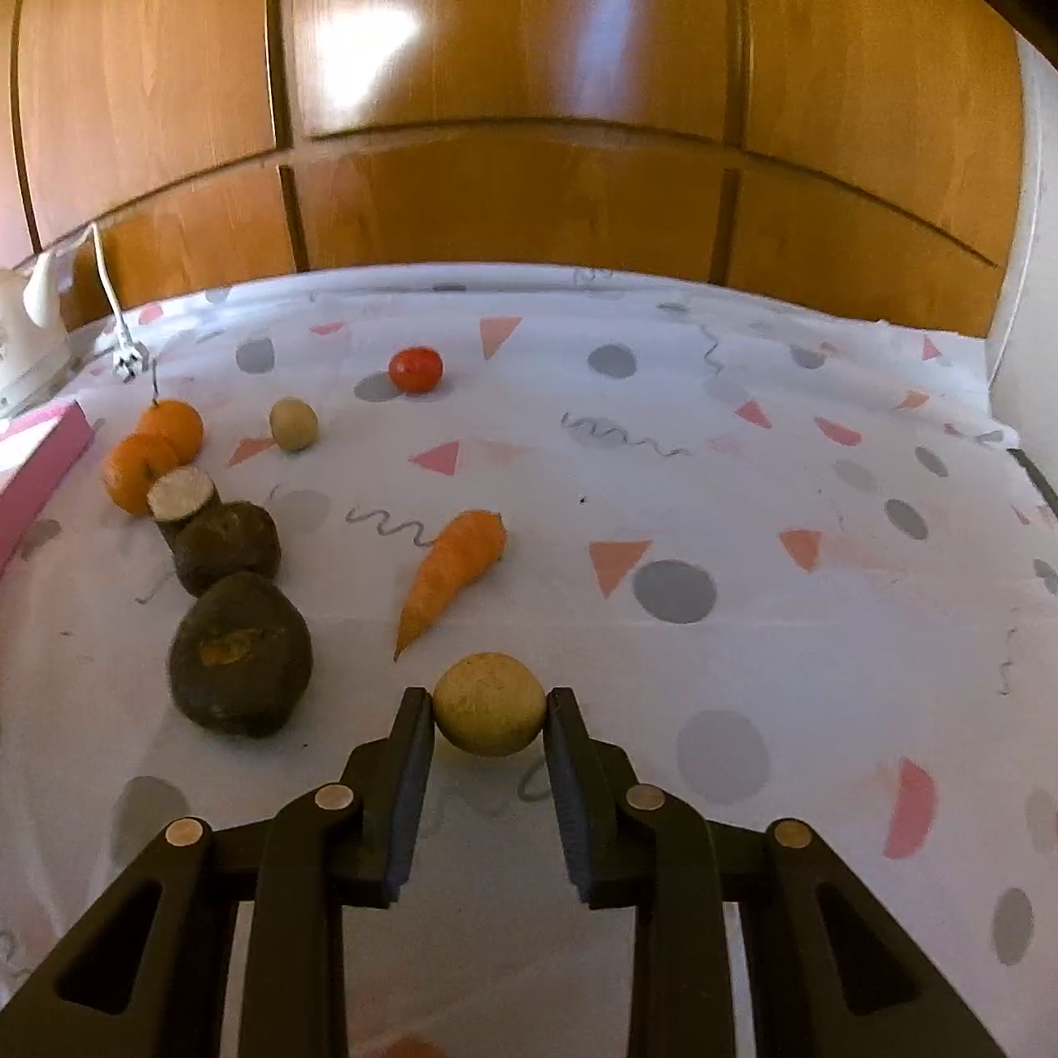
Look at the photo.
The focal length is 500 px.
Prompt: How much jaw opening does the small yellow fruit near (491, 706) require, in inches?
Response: 1.0 in.

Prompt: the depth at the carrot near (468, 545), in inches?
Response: 6.6 in.

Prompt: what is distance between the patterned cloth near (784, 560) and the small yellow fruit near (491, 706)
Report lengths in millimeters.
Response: 141 mm.

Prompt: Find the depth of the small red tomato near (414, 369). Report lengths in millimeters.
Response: 259 mm.

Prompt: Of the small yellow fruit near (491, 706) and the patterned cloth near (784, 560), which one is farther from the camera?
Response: The patterned cloth.

